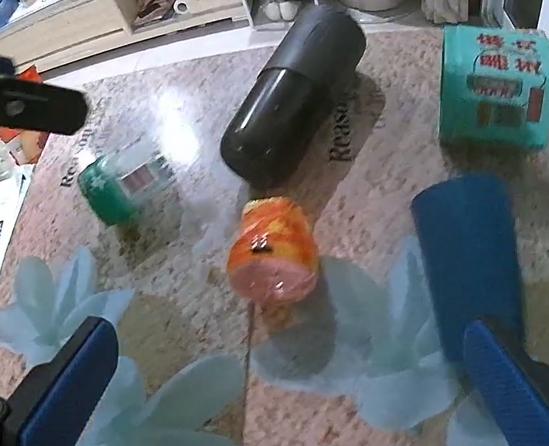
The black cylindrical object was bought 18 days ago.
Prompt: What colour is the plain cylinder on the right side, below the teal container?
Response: Dark blue

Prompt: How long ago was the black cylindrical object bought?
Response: 18 days ago

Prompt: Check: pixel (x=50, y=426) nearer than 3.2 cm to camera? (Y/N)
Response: N

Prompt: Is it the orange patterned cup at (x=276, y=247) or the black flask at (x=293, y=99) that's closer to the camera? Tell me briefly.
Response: I'd say the orange patterned cup.

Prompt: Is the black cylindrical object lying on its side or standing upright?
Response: Lying on its side

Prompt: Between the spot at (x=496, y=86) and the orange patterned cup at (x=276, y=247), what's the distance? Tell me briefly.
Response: ~19.4 cm

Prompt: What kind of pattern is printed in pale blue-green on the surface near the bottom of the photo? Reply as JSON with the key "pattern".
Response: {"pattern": "flowers"}

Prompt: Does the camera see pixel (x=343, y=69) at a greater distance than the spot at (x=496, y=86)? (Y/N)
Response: Y

